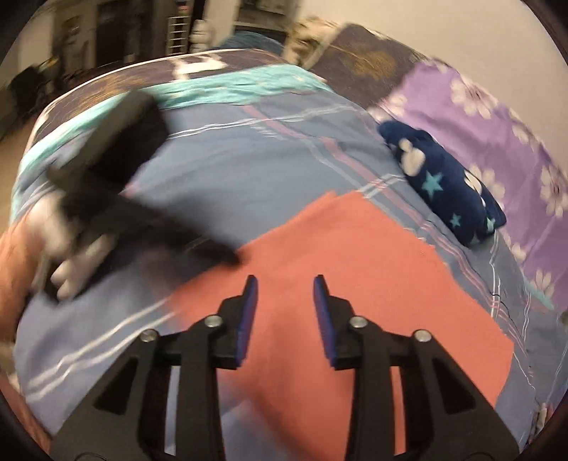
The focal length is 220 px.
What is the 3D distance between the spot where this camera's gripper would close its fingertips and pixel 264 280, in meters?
0.054

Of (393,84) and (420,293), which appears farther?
(393,84)

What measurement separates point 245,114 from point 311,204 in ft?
1.089

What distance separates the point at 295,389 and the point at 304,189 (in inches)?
9.01

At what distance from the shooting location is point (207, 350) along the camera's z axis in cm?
6.1

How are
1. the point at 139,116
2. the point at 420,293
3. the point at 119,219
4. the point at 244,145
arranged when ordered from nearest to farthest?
the point at 119,219 < the point at 139,116 < the point at 420,293 < the point at 244,145

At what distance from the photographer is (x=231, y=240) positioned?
0.206m

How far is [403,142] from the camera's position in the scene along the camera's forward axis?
431 mm

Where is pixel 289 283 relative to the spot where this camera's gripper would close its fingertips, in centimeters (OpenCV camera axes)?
(0.3, 1.4, 5.3)

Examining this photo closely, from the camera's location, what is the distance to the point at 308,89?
57.9 cm

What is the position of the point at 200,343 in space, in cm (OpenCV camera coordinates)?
(-3.0, 4.1, 6.4)

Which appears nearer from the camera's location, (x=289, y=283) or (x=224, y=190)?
(x=289, y=283)

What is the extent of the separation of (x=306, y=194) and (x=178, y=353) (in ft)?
0.790

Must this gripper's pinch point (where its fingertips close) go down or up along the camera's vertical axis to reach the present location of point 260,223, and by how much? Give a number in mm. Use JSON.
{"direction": "up", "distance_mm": 37}

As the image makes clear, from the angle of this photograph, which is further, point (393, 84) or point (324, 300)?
point (393, 84)

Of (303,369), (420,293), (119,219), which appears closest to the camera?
(119,219)

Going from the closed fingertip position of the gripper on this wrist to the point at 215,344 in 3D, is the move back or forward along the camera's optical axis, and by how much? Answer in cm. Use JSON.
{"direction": "back", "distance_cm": 6.2}

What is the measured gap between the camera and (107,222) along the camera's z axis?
0.295ft

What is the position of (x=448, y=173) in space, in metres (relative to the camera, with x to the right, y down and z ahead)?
(0.326, -0.102, 0.338)

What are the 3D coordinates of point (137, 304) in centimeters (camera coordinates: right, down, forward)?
(-12.2, 6.6, 14.1)

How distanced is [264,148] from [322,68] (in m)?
0.988

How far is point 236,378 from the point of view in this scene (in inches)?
4.89

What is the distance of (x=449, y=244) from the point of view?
0.925ft

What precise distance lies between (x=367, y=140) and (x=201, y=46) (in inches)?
119.56

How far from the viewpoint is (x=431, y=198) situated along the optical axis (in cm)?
36.6

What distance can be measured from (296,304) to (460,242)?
1.120ft

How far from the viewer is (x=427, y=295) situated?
0.680 ft
